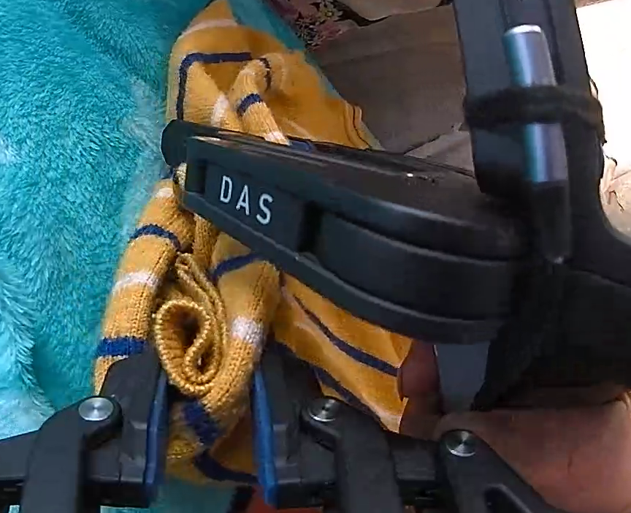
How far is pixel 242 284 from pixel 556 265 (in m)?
0.080

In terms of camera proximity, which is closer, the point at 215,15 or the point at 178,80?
the point at 178,80

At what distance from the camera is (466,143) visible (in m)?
0.427

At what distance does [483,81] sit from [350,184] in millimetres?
31

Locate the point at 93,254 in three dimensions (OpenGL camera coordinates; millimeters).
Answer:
(-73, -1, -137)

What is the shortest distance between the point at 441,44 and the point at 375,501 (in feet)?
1.389

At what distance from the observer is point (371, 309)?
0.226 ft

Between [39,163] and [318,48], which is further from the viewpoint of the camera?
[318,48]

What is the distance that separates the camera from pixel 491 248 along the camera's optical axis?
6.3 centimetres

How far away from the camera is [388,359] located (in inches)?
8.00

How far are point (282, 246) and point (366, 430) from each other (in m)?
0.039

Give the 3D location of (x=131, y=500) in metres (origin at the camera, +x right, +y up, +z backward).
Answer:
(-0.030, -0.045, -0.067)

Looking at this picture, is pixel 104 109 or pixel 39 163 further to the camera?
pixel 104 109

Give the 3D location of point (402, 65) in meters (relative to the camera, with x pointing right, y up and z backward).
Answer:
(0.096, 0.189, -0.424)

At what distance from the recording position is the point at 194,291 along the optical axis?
11.8 centimetres

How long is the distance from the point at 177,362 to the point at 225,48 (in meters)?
0.174

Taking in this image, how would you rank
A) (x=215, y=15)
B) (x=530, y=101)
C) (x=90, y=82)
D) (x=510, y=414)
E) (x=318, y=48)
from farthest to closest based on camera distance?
(x=318, y=48), (x=215, y=15), (x=90, y=82), (x=510, y=414), (x=530, y=101)

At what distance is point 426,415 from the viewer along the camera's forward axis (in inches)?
4.57

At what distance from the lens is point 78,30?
159 millimetres

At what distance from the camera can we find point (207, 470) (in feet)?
0.382

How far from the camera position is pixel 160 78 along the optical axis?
0.193 m

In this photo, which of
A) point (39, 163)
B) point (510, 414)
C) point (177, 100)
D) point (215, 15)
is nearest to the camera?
point (510, 414)
